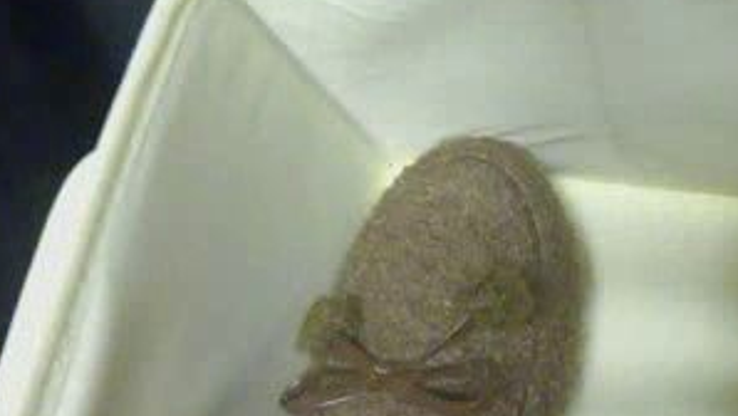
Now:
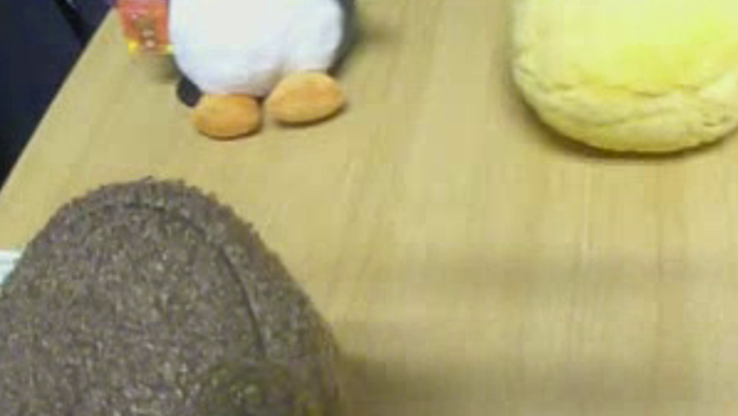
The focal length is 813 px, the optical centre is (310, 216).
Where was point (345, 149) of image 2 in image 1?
out of view
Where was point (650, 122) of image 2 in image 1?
out of view
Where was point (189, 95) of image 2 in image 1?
out of view
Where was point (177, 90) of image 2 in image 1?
out of view
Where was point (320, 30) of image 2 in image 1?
out of view
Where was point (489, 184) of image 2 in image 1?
out of view
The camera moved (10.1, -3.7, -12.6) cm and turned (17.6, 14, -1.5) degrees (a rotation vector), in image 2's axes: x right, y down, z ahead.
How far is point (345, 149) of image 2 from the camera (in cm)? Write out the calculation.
Same point in image 1: out of view, so can't triangulate
Estimated depth ≈ 54.5 cm
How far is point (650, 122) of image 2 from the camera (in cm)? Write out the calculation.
Same point in image 1: out of view, so can't triangulate
Estimated depth ≈ 42.6 cm
